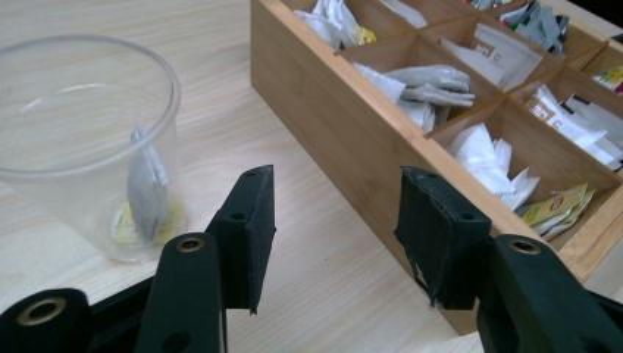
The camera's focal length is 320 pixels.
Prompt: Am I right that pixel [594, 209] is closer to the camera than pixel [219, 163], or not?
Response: yes

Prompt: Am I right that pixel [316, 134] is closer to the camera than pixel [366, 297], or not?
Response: no

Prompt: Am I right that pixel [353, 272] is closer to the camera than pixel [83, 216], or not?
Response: no

